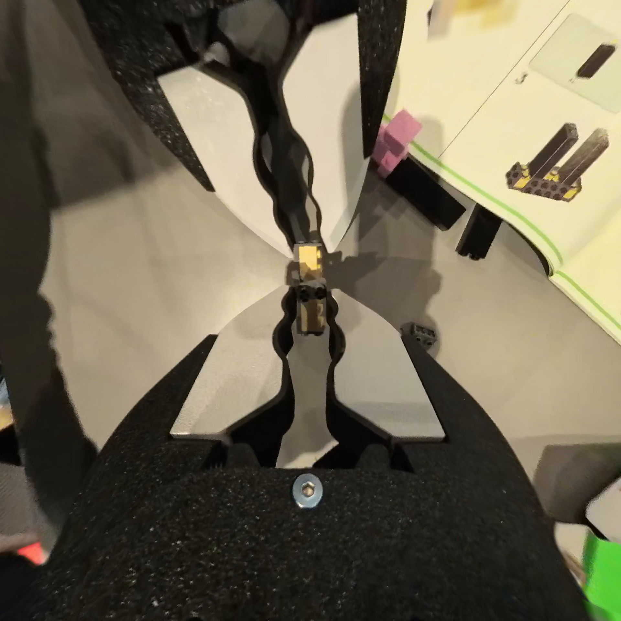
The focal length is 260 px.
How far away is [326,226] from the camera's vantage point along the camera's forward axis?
12.9cm

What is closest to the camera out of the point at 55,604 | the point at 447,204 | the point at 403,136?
the point at 55,604

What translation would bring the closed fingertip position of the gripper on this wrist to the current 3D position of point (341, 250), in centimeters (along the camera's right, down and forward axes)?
(2.0, -3.1, 3.1)

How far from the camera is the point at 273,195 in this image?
0.385 feet

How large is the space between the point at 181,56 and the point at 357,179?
7.2 cm

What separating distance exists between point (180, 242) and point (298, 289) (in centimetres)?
9.9

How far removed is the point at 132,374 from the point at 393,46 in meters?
0.238

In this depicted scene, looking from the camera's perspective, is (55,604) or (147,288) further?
(147,288)

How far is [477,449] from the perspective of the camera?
0.198ft

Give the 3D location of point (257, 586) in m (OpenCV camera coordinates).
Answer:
(-0.008, 0.041, 0.039)

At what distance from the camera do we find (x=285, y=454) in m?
0.204

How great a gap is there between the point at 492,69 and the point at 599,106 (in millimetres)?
60

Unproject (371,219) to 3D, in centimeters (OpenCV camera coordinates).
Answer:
(4.0, -5.9, 17.0)

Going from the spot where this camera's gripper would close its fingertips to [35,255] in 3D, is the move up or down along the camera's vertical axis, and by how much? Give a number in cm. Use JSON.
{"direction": "up", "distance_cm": 2.9}

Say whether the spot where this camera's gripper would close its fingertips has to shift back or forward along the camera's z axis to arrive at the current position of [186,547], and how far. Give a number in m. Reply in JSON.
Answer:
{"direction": "back", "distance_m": 0.101}

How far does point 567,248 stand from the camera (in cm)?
15.3

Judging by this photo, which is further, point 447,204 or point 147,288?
point 147,288

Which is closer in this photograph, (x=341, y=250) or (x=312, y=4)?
(x=312, y=4)

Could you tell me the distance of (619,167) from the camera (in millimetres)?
144

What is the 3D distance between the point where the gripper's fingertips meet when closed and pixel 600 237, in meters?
0.185

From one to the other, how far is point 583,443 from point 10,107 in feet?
1.487

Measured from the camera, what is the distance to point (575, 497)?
0.199 metres

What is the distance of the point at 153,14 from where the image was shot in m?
0.074

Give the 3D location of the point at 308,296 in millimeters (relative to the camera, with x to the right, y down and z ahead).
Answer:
(-1, -7, 135)

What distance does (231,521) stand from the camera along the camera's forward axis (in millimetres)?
45

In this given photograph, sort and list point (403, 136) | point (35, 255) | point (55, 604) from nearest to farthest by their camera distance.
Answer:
point (55, 604) < point (403, 136) < point (35, 255)

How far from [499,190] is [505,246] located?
0.037 metres
